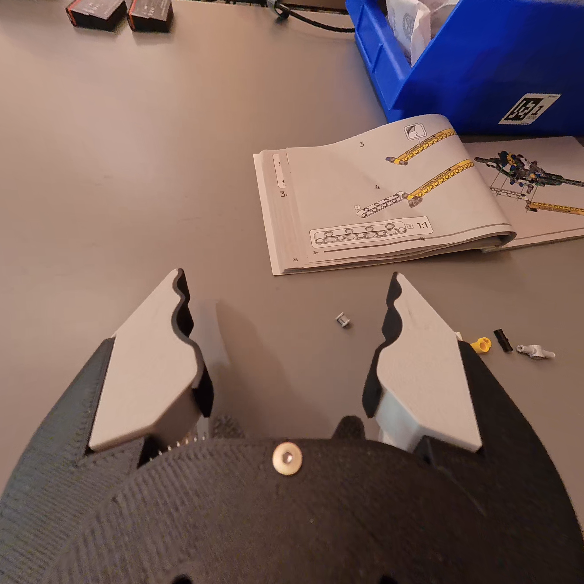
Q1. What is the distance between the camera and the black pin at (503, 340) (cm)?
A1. 17.6 centimeters

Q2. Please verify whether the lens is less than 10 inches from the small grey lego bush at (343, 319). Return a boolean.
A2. true

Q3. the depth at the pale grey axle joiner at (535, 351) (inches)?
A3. 6.8 inches

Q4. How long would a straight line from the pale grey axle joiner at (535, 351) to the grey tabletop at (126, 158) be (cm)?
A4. 35.2 centimeters

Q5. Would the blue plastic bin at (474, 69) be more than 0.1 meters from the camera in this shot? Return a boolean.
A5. true

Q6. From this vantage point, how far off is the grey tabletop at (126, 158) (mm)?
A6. 210 millimeters

